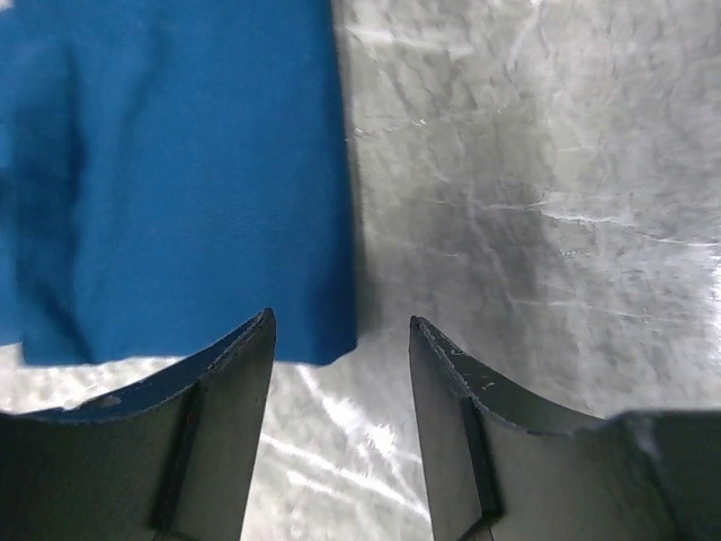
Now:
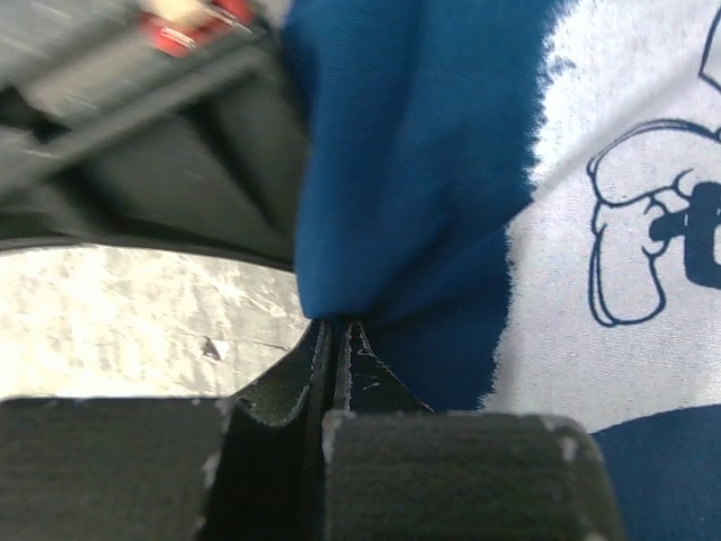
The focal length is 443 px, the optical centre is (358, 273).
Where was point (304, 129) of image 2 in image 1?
moved
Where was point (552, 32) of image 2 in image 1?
out of view
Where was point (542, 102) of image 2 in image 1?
out of view
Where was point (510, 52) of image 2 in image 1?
out of view
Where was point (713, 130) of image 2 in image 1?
out of view
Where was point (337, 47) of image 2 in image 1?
out of view
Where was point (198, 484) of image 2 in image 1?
on the gripper
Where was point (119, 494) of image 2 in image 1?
on the gripper
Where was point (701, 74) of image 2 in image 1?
out of view
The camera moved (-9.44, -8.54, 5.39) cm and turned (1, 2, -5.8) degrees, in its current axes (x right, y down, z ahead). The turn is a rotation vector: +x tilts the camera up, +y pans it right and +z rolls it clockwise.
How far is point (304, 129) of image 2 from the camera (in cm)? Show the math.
Match in image 1: it moved, so can't triangulate
Depth by eye ≈ 11.1 cm
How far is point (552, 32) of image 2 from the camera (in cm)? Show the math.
Match in image 1: out of view, so can't triangulate
Depth by eye ≈ 12.4 cm
